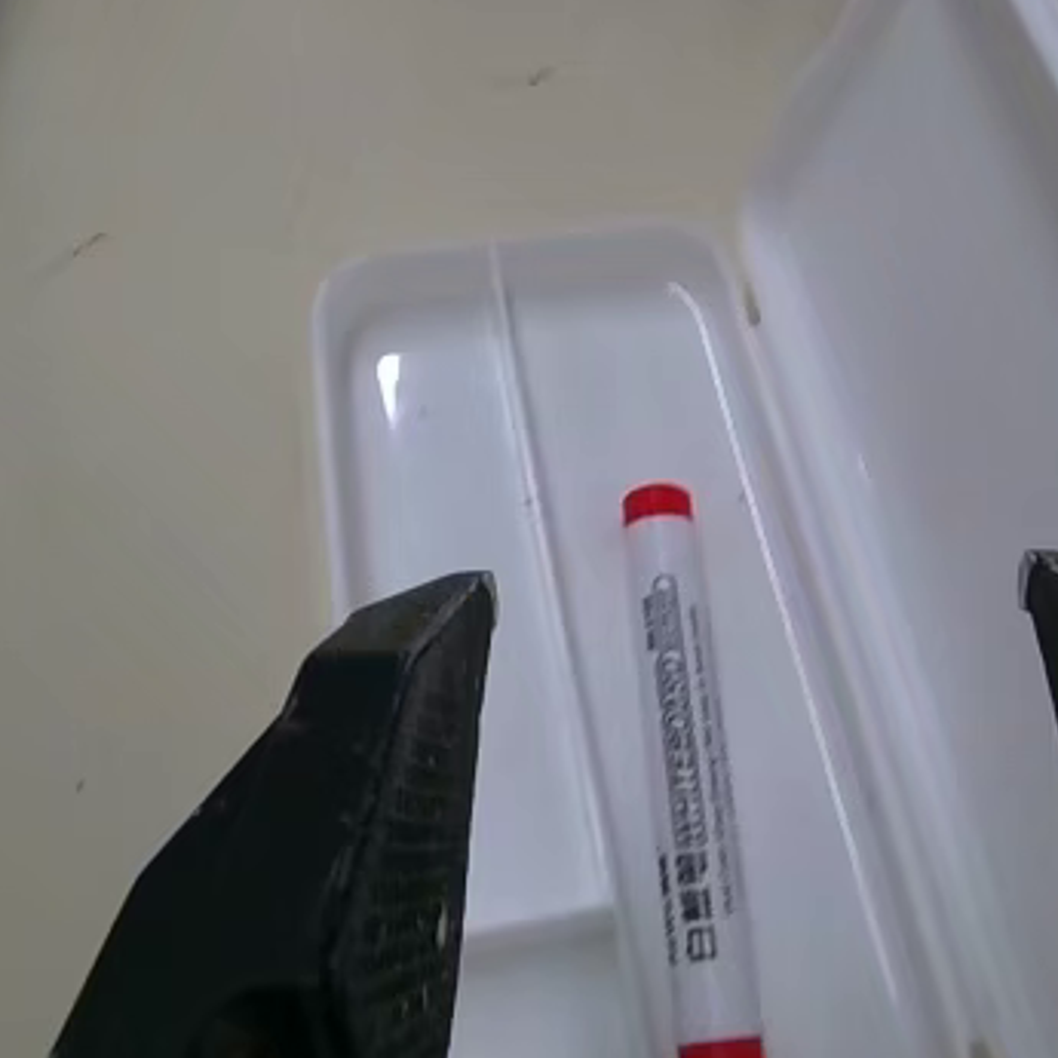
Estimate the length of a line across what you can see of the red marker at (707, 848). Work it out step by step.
Actual size ≈ 1.3 cm
Opposite edges: (660, 854), (736, 846)
Apparent size = sqrt((736 - 660)^2 + (854 - 846)^2) = 76 px
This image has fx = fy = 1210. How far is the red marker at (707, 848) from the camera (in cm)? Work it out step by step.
Depth = focal length * actual size / apparent size = 1210 * 1.3 / 76 = 20.7 cm
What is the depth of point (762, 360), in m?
0.255
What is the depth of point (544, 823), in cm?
21.2
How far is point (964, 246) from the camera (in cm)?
18.9
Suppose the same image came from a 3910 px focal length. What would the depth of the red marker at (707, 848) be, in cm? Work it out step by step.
Depth = focal length * actual size / apparent size = 3910 * 1.3 / 76 = 66.9 cm
